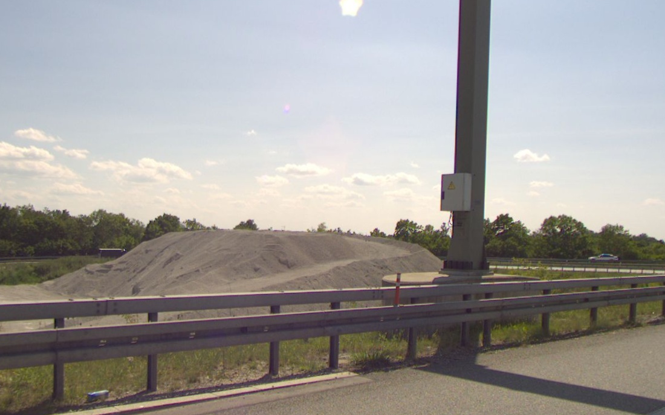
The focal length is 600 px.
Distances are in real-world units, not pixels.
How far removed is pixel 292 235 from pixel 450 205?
5574 centimetres

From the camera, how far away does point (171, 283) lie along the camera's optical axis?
58.4 m

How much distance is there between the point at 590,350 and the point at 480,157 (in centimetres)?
484

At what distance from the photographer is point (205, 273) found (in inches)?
2193

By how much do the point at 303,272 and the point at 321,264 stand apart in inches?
192

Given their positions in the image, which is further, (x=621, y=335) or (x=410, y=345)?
(x=621, y=335)

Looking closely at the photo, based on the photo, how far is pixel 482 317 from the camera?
9.71 m

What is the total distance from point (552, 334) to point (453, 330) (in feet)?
5.54

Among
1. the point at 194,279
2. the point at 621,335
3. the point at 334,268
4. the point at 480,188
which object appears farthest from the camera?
the point at 334,268

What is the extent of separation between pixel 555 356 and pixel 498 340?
6.13ft

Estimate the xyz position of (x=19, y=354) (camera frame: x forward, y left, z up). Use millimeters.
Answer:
(32221, 18086, -8194)

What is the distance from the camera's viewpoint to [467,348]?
9.50m

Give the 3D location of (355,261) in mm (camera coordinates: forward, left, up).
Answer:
(61338, -2228, -5270)

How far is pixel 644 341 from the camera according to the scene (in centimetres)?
1063

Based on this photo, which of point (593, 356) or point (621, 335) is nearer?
point (593, 356)

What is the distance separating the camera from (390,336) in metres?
11.2

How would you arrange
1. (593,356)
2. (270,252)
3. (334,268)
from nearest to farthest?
(593,356) → (334,268) → (270,252)

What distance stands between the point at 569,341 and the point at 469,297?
67.3 inches

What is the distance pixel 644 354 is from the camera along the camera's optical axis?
914 centimetres

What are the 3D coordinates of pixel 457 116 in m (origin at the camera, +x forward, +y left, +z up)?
(13.16, -2.54, 1.79)

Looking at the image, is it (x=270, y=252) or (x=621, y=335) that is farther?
(x=270, y=252)

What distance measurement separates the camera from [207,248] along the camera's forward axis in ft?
230

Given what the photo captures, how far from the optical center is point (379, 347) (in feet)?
31.6
